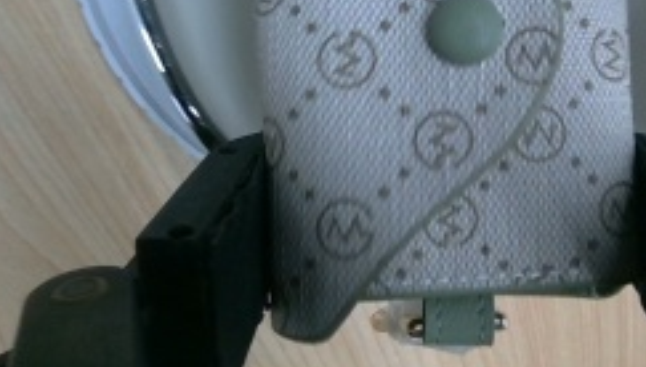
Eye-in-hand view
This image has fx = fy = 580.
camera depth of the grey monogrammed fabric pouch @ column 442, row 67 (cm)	7
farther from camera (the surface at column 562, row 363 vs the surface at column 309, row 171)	surface at column 562, row 363
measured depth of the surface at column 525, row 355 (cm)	25
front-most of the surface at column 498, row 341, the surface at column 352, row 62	surface at column 352, row 62
